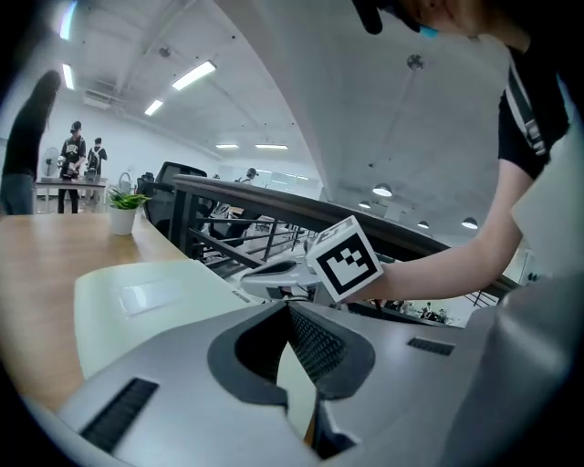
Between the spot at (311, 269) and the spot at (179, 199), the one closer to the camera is the spot at (311, 269).
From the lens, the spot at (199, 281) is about 23.2 cm away.
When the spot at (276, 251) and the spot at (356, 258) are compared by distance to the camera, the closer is the spot at (356, 258).
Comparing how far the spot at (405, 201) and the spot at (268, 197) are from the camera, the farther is the spot at (405, 201).
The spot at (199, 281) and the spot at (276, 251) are 245.7 cm apart.
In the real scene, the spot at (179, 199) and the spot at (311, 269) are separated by 77.7 cm, point to point.
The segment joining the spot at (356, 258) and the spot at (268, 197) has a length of 31.9 cm.
